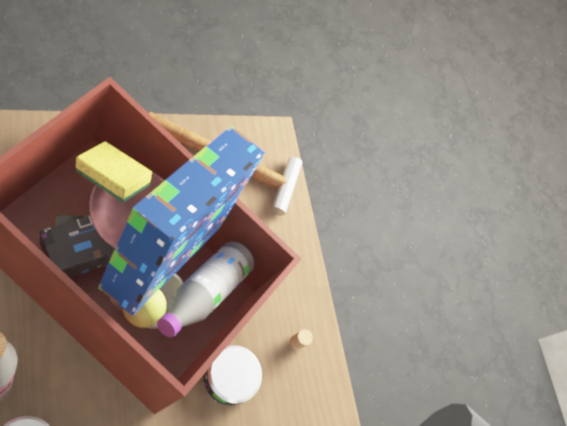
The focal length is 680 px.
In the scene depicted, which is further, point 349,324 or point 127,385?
point 349,324

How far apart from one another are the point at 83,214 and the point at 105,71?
956mm

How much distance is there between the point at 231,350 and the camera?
102.7 cm

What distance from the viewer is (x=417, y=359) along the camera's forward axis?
192.8 cm

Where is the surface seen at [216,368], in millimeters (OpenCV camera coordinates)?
(-99, 231, 1007)

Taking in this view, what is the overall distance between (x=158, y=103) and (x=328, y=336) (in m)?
1.037

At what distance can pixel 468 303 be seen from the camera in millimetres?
2075

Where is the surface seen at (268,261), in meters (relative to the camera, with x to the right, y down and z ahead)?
(-0.022, 0.073, 1.023)

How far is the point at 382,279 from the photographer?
6.525ft

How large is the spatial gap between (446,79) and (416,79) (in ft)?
0.435

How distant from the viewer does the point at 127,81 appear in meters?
1.917

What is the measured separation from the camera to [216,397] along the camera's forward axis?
39.62 inches

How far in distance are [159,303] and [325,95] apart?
4.622ft

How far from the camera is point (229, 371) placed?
1013 millimetres

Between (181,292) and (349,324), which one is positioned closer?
(181,292)

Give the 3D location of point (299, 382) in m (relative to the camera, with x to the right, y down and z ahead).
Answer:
(0.026, 0.270, 1.087)

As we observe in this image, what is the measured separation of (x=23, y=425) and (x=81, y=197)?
1.235 feet

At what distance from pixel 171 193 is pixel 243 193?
0.410 meters

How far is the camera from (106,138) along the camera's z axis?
3.538 feet

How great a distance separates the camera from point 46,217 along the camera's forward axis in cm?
102.9
